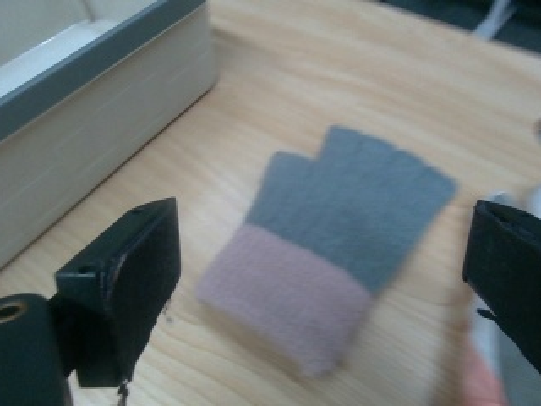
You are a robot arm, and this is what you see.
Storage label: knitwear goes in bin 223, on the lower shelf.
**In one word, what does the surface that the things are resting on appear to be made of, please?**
Wood

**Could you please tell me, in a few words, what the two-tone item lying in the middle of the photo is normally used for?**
Keeping a hand warm

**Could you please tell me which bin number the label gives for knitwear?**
Bin 223

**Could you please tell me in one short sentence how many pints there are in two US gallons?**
There are 16 US pints in two US gallons.

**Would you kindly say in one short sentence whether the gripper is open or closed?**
The gripper is open.

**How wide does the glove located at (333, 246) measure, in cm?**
9.3

